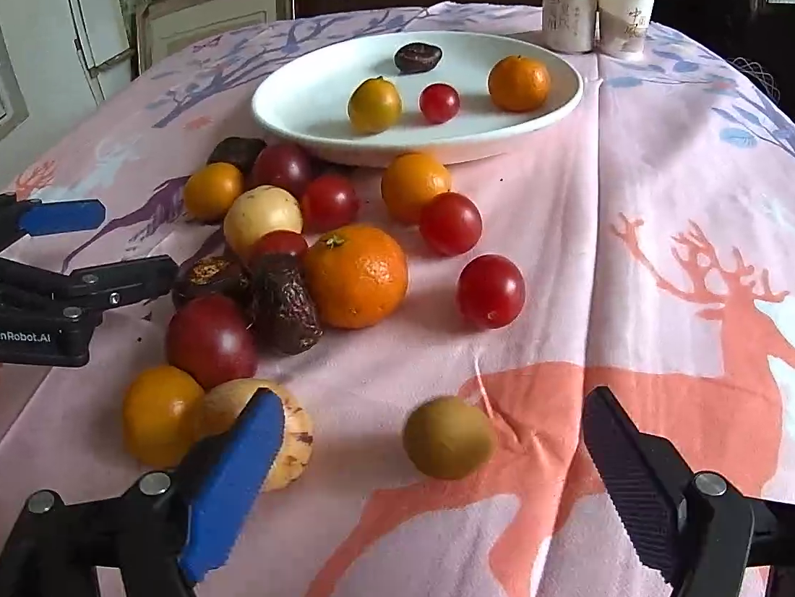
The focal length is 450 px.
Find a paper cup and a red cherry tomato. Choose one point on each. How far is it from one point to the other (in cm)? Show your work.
Paper cup: pixel (625, 8), depth: about 39.6 cm
Red cherry tomato: pixel (493, 292), depth: about 17.3 cm
Gap across the image: about 35.6 cm
Depth gap = 39.6 - 17.3 = 22.3 cm
Distance = sqrt(gap across the image^2 + depth gap^2) = sqrt(35.6^2 + 22.3^2) = 42.0 cm
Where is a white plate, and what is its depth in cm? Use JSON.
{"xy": [300, 103], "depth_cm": 34.4}
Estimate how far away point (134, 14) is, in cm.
115.1
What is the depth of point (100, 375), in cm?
17.2
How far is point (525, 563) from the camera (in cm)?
11.4
